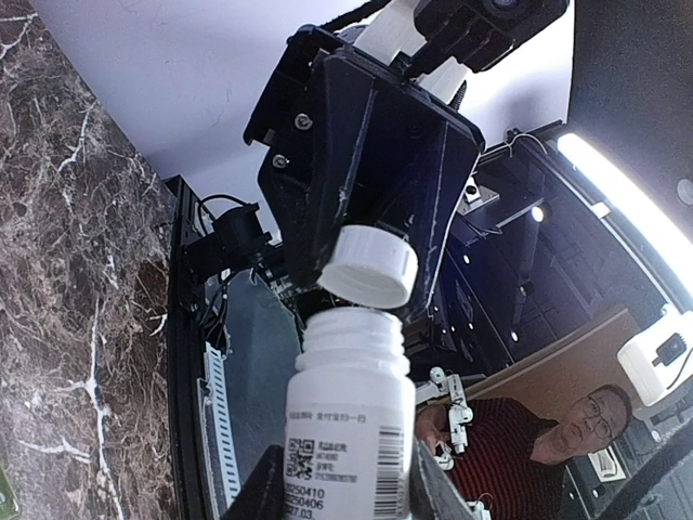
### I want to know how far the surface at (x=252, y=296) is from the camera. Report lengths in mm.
About 803mm from the camera.

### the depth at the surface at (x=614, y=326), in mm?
The camera is 2191mm from the surface at (x=614, y=326).

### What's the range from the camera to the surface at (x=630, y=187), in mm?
The depth is 531mm.

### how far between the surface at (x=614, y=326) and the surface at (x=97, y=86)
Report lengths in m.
That's roughly 3.086m.

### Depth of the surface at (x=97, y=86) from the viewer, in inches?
The surface at (x=97, y=86) sits about 19.4in away.

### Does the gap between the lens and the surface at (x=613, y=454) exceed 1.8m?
yes

